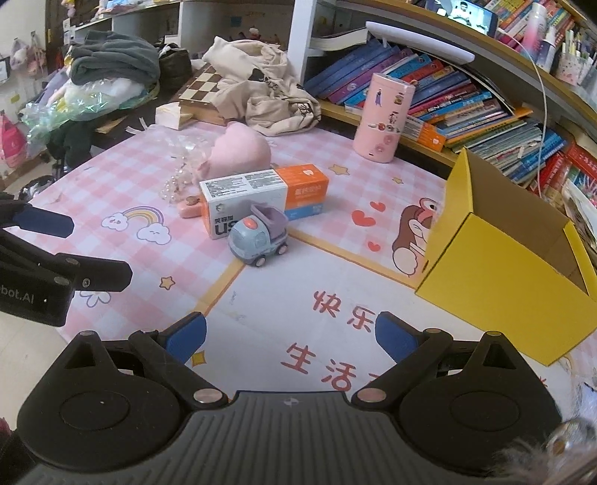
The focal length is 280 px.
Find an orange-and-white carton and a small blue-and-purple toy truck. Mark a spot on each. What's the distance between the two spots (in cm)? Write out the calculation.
Orange-and-white carton: pixel (261, 197), depth ≈ 29.2 cm
Small blue-and-purple toy truck: pixel (259, 238), depth ≈ 26.7 cm
Difference in the image plane ≈ 4.4 cm
Depth difference = 29.2 - 26.7 = 2.5 cm
Distance = sqrt(difference in the image plane^2 + depth difference^2) = sqrt(4.4^2 + 2.5^2) = 5.1 cm
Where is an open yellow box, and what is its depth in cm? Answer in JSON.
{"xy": [508, 260], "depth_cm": 19.9}
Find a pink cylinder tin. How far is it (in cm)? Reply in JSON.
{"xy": [384, 117], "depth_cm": 43.5}
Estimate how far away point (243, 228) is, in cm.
26.3
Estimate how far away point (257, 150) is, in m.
0.33
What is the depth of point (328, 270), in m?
0.29
